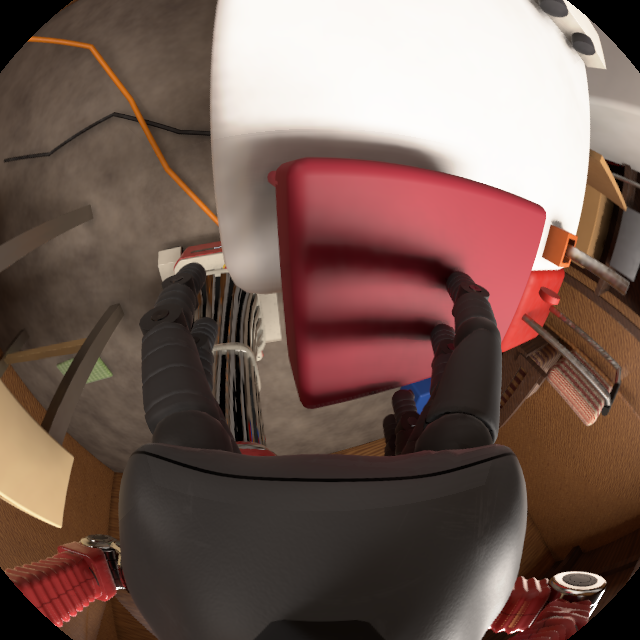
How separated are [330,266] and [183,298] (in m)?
0.063

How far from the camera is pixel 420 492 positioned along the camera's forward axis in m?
0.027

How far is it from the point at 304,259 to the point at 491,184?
293mm

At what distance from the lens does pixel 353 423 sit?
2123mm

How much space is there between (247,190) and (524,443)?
3026mm

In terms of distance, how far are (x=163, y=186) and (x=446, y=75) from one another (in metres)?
1.028

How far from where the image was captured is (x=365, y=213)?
0.300ft

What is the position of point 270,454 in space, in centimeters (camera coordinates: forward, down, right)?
(38.8, 24.3, -8.9)

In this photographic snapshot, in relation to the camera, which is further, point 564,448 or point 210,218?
point 564,448

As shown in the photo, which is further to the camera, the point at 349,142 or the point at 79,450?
the point at 79,450

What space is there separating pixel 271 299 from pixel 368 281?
0.965 m

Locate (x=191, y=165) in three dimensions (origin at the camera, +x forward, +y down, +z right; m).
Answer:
(0.741, -0.616, -0.512)

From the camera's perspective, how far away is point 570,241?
0.927 ft

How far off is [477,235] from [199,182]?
1025mm

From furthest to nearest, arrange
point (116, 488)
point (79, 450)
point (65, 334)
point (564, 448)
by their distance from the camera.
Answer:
point (116, 488), point (79, 450), point (564, 448), point (65, 334)

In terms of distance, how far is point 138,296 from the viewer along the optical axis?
37.96 inches

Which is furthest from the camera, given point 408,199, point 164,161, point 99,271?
point 99,271

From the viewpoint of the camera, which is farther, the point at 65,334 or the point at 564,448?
the point at 564,448

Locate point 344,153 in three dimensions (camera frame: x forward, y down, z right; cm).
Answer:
(17.5, -14.3, 2.1)

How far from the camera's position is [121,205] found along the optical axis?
2.350 ft

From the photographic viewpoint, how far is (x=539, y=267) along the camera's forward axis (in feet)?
1.151

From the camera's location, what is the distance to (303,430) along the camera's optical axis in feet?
6.449

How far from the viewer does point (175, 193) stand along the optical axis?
2.568 ft
